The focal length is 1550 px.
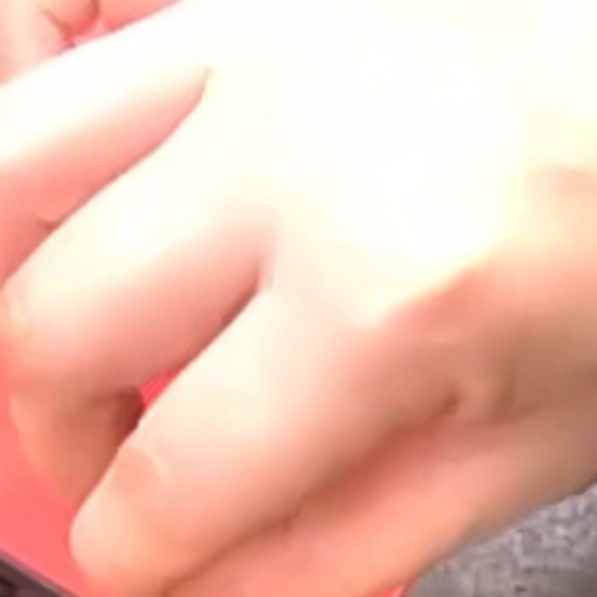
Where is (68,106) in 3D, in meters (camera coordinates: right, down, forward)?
(-0.028, -0.024, 0.191)

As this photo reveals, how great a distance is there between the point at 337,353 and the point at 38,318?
0.040 m

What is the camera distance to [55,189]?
0.630ft

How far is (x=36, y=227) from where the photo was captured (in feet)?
0.642

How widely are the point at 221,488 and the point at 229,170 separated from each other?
0.123ft

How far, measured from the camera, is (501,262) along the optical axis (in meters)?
0.169

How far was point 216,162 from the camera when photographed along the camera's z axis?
0.181 metres

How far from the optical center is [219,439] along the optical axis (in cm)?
18.1

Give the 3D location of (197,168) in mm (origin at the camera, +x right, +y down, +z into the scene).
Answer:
(-12, -15, 182)

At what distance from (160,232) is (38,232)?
0.023 meters

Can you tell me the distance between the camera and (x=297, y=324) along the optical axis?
17.4 cm

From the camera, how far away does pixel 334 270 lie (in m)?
0.172

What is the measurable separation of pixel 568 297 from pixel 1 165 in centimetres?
6.9

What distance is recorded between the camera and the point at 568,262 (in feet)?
0.572

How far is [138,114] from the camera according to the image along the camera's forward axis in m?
0.188

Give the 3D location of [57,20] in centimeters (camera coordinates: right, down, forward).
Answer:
(-3.1, -3.6, 20.4)
